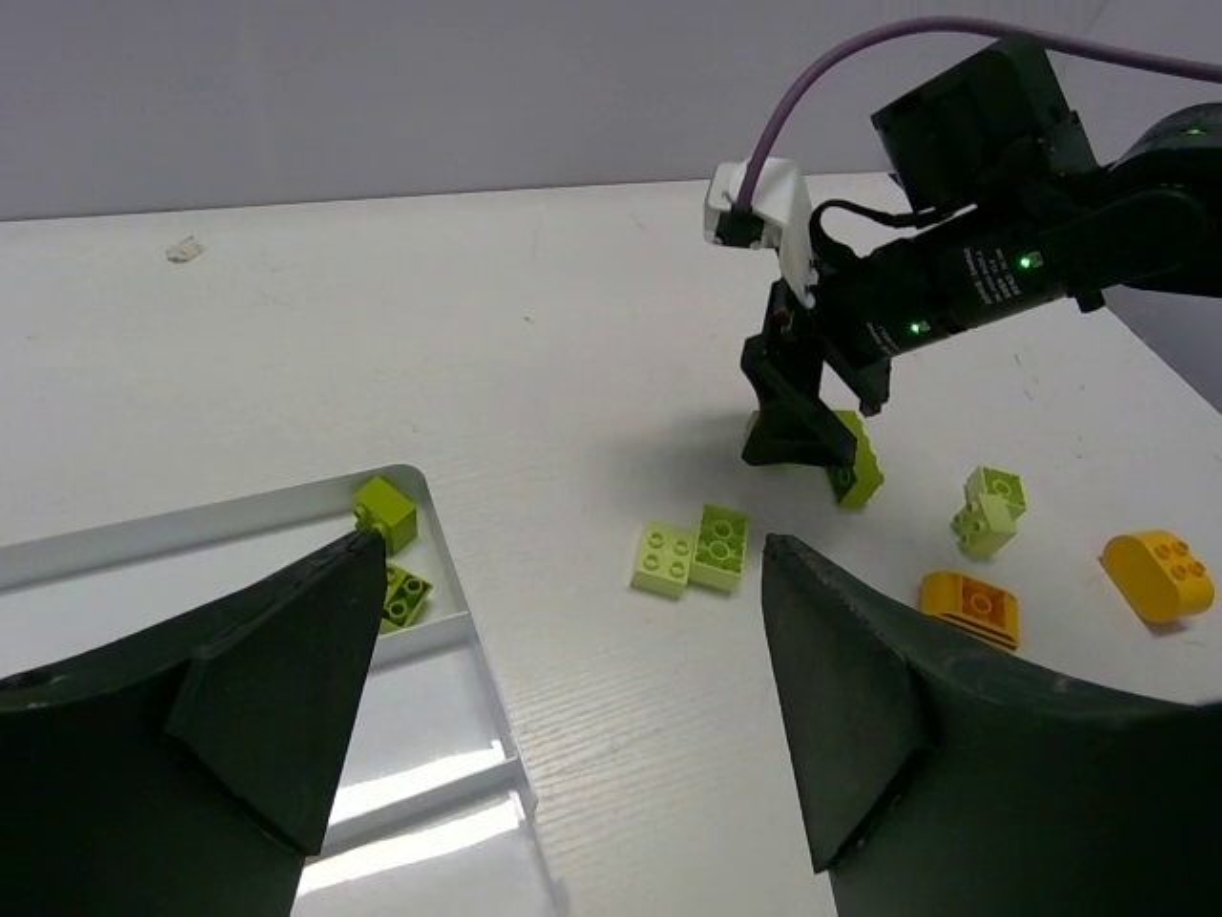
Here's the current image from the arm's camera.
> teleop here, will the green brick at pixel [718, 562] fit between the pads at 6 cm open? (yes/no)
yes
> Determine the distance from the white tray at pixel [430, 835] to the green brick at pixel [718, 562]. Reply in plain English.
The green brick at pixel [718, 562] lies at a distance from the white tray at pixel [430, 835] of about 22.0 cm.
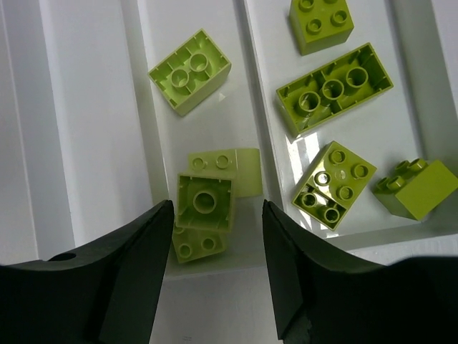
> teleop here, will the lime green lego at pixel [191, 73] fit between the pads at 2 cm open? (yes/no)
no
